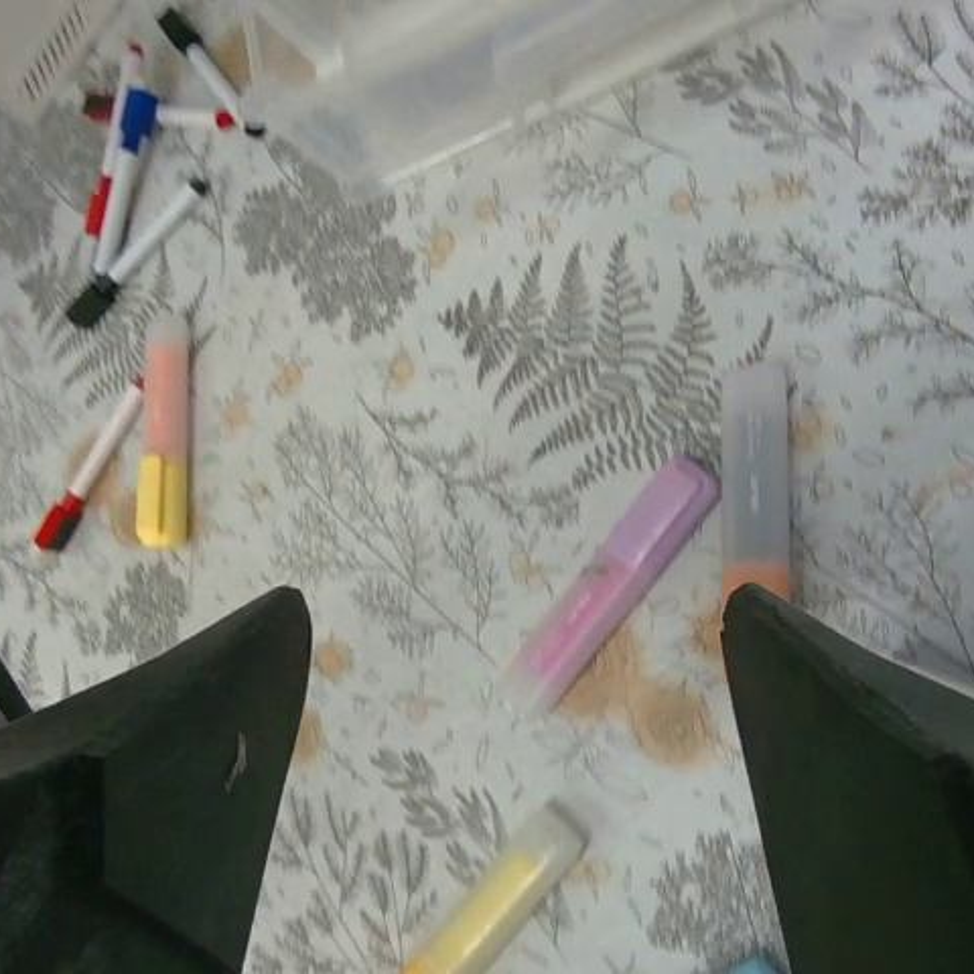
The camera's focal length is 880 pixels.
(1) Would shoving the yellow cap at (161, 492) rightward bring it closer to the middle of the picture?
a: yes
b: no
Solution: a
(2) If a rail moved the gripper sideways until it reached the yellow cap at (161, 492), would it carry the gripper left or right in the camera image?
a: right
b: left
Solution: b
